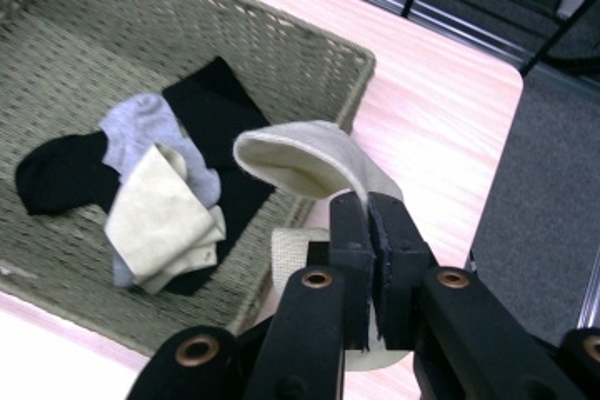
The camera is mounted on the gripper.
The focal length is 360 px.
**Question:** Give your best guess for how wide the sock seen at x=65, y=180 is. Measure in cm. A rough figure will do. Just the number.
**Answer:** 9

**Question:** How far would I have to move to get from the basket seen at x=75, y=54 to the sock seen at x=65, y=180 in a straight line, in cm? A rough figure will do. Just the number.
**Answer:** 14

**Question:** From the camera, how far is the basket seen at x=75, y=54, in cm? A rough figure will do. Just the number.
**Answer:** 38

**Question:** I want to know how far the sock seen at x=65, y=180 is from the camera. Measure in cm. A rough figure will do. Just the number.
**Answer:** 34

